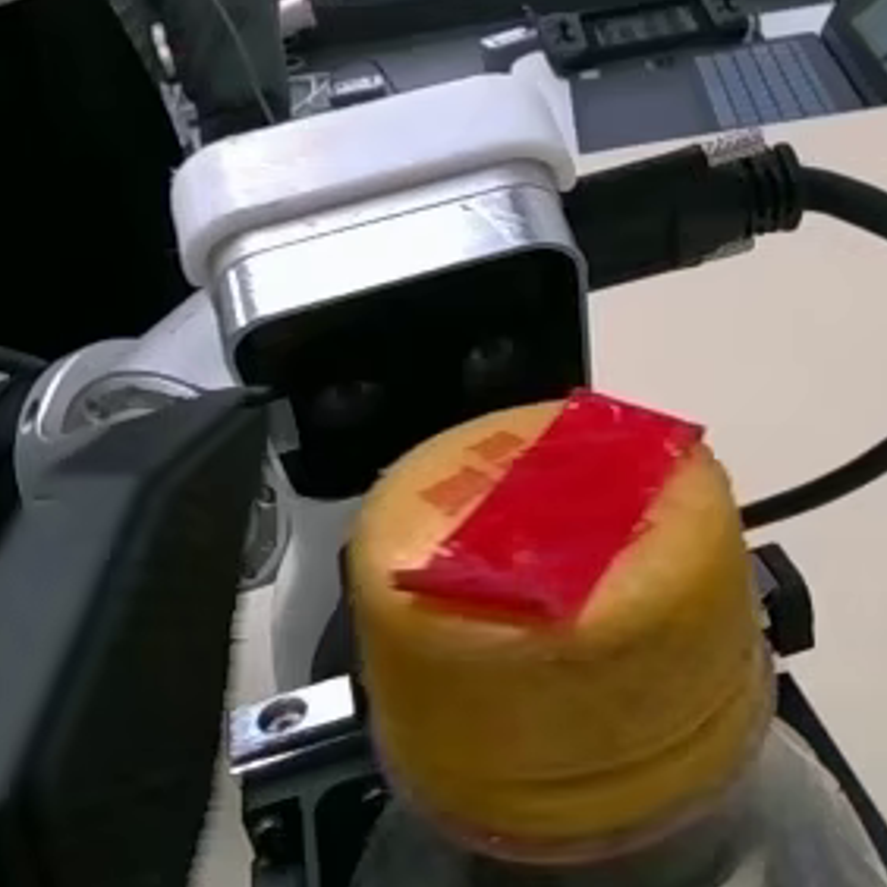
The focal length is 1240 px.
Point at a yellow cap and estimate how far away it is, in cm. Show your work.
Pixel: (580, 731)
Opposite edges: (363, 661), (749, 588)
Size in pixels = √((749 - 363)² + (661 - 588)²) = 393 px
Real size ≈ 2.7 cm
Distance = focal length · real size / size in pixels = 1240 · 2.7 / 393 = 8.5 cm
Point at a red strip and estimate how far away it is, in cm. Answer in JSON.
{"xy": [564, 511], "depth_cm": 8.4}
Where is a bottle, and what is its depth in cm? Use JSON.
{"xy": [614, 872], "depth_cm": 8.6}
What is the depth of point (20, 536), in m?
0.074
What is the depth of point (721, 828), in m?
0.088
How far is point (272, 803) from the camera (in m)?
0.144
